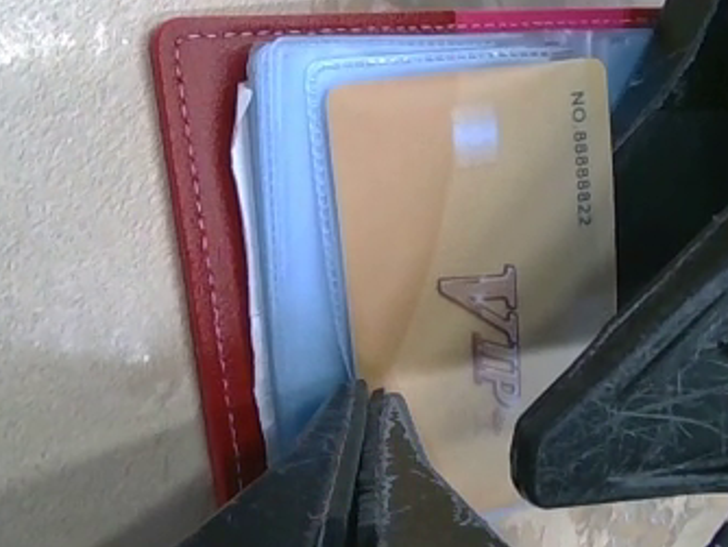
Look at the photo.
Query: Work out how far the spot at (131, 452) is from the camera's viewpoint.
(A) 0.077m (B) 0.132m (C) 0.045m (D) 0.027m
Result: B
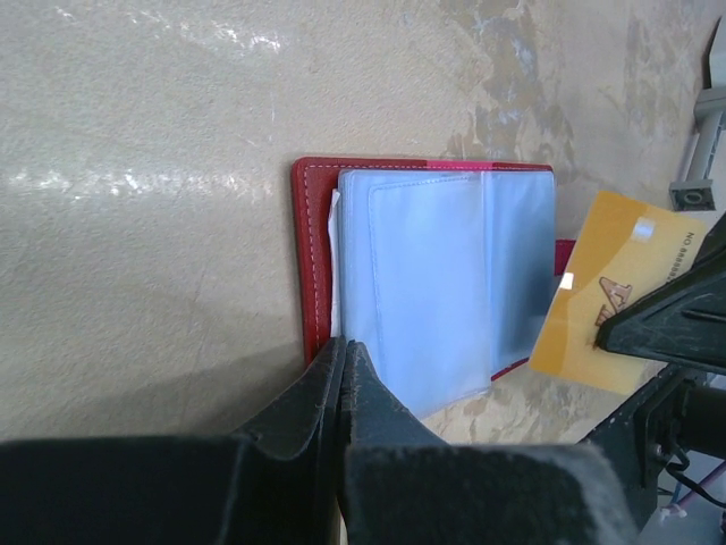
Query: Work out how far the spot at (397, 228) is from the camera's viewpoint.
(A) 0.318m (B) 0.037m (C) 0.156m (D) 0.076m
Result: C
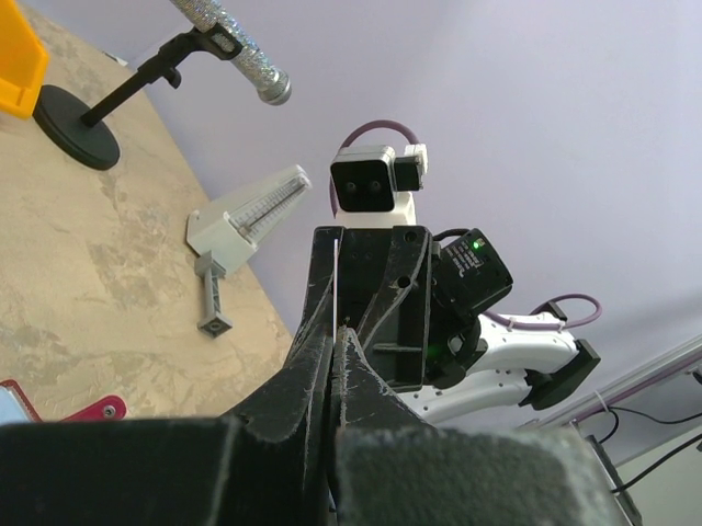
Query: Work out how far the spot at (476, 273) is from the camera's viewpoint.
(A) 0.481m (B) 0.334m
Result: B
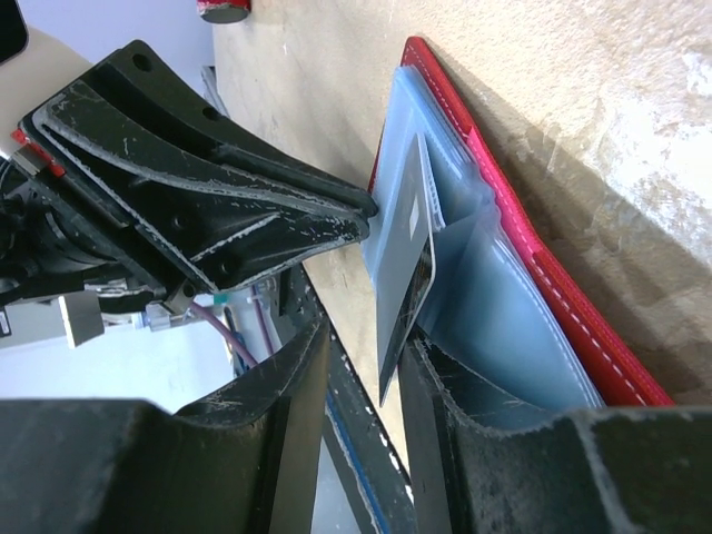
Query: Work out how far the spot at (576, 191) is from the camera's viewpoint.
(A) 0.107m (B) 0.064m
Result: A
